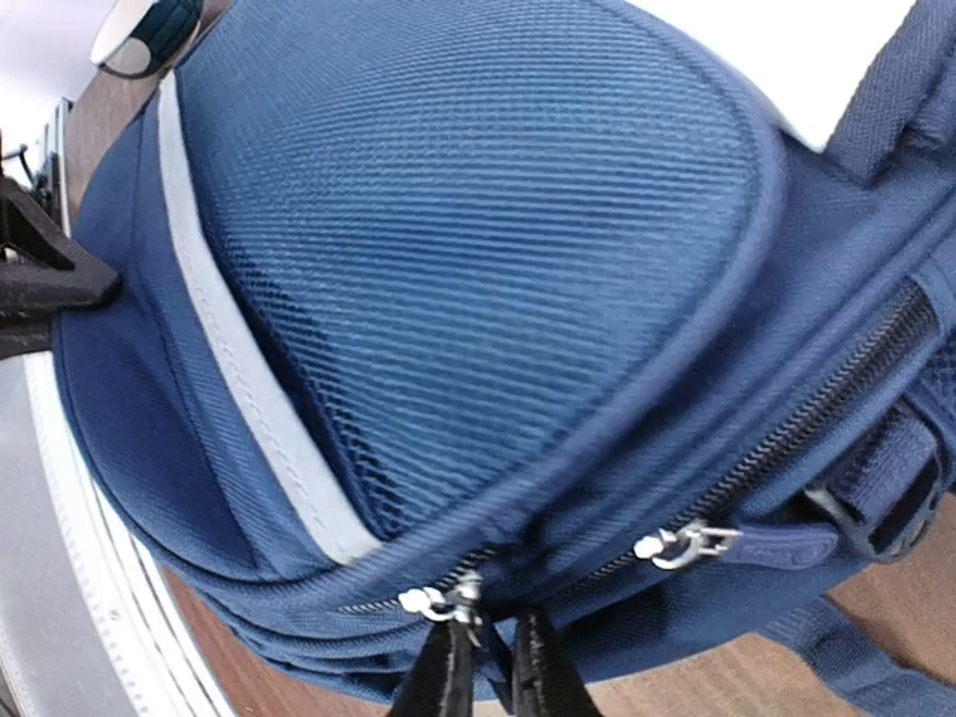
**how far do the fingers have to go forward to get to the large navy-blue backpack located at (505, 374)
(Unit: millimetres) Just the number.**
8

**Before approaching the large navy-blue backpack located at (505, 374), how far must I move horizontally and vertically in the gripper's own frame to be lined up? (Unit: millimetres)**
right: 1 and up: 53

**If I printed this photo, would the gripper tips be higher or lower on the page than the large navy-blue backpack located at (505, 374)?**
lower

